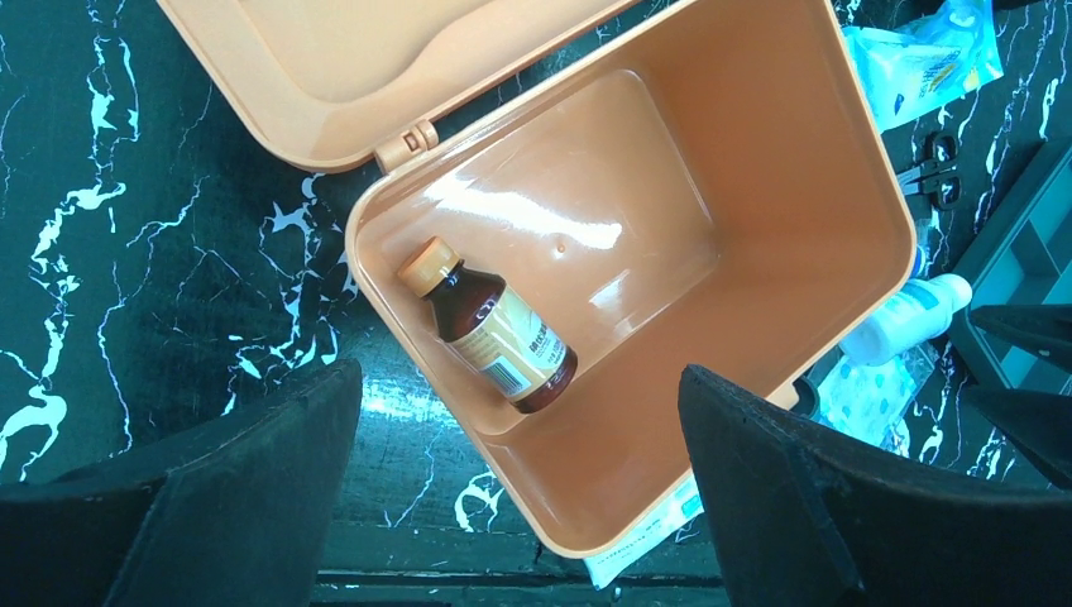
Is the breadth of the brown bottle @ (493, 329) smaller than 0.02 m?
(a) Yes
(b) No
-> b
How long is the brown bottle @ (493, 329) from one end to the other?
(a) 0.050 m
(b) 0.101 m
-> b
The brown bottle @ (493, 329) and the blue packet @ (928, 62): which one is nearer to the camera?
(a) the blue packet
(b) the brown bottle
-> b
